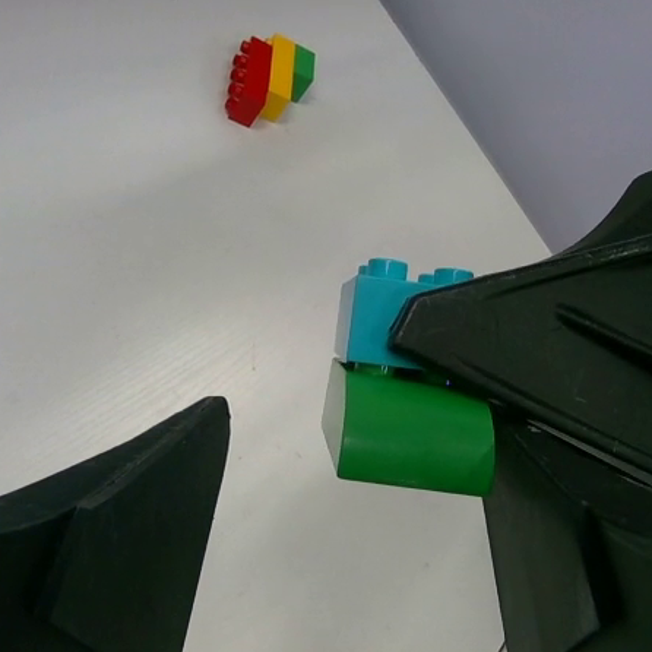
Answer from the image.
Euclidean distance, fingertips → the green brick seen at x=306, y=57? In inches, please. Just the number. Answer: 16.7
